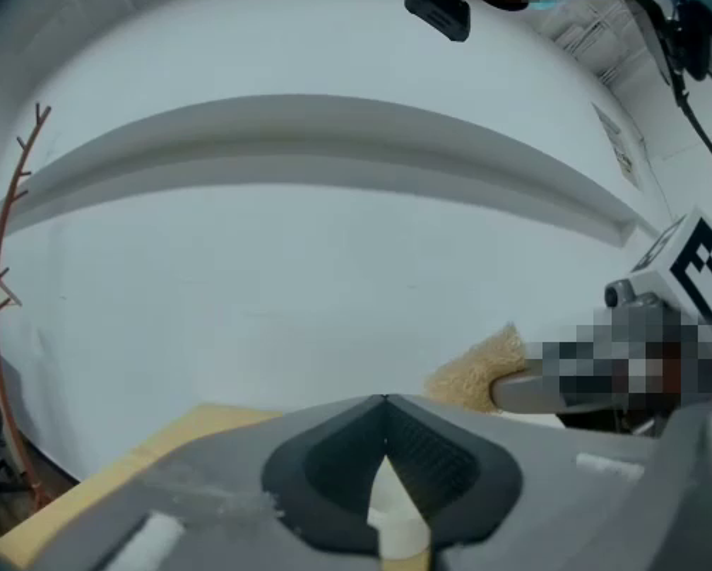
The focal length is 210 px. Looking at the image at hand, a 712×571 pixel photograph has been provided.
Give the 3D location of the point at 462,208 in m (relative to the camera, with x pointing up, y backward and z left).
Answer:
(0.220, -0.536, -0.298)

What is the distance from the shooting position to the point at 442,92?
0.404 metres

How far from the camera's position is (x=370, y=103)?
15.63 inches

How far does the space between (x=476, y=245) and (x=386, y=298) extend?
301mm

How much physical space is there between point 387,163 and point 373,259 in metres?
0.277

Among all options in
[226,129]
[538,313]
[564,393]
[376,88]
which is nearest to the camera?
[564,393]

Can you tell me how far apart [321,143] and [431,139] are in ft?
0.998

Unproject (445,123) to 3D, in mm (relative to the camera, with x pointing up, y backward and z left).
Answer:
(407, -426, -216)

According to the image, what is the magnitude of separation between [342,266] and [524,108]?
2.506ft

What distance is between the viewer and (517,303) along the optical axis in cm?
53.5

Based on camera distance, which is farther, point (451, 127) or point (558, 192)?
point (558, 192)

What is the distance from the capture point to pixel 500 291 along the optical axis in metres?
0.533

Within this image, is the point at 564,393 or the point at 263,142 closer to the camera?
the point at 564,393

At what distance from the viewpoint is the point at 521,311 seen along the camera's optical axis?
0.535 m

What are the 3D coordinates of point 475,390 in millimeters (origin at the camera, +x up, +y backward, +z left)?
(-75, -128, -83)

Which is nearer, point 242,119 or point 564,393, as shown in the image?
point 564,393

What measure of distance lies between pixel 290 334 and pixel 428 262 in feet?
1.279

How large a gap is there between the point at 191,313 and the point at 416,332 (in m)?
0.579

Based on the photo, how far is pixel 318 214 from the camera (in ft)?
1.693

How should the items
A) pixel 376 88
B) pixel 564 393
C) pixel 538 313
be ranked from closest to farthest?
pixel 564 393, pixel 376 88, pixel 538 313

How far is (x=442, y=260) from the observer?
52.8 cm

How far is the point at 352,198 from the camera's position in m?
0.523

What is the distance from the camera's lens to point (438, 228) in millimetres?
531
